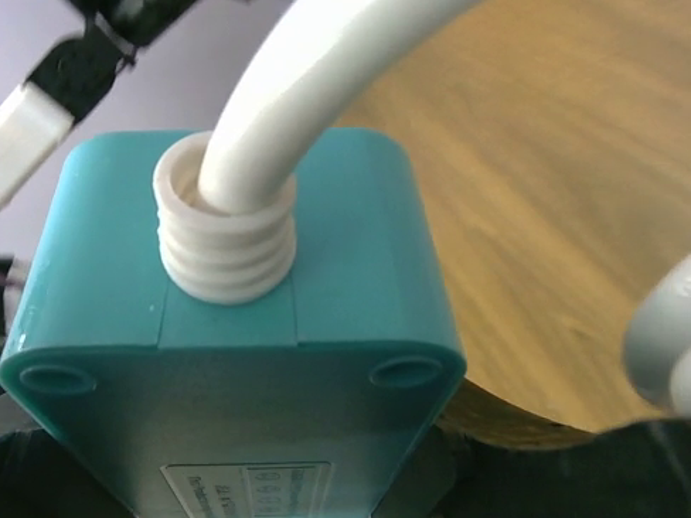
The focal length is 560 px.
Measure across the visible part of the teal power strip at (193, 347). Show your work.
Physical size ~ 4.6 cm
Endpoints: (4, 351), (457, 343)
Size in pixels = sqrt((457 - 4)**2 + (351 - 343)**2) = 453 px
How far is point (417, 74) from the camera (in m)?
0.42
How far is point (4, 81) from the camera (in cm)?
69.5
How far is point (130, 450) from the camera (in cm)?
7.7
